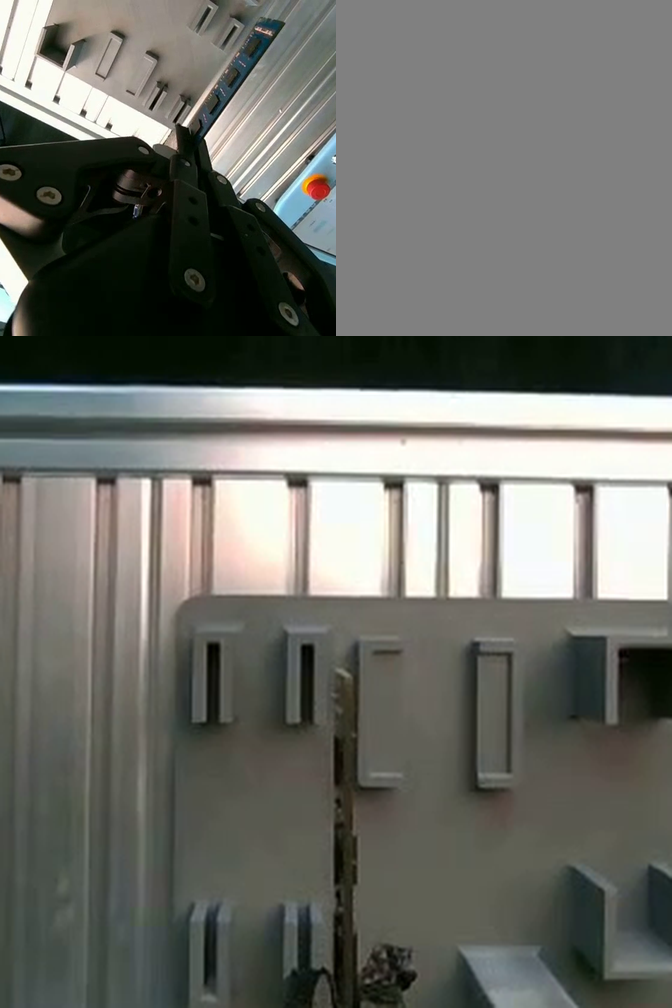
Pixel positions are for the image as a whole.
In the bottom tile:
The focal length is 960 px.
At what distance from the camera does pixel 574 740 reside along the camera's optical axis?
15.48 inches

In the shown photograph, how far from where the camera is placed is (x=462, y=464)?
1.289ft

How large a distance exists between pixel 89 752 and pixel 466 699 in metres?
0.155

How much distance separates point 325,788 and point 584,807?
10.5 centimetres

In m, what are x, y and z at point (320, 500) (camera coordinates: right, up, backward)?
(-0.007, 0.071, -0.390)

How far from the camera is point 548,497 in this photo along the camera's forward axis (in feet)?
1.298

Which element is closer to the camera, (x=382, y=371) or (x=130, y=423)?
(x=130, y=423)

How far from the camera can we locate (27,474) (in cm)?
38.3

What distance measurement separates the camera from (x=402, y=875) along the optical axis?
391 mm

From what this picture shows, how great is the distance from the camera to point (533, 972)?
0.374m

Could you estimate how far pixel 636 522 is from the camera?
0.398 meters

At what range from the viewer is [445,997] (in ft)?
1.298

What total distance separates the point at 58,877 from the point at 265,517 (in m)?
0.170

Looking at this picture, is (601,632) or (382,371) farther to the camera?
(382,371)

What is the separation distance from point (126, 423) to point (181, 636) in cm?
9.2

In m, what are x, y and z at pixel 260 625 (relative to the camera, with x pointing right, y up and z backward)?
(-0.031, 0.019, -0.384)
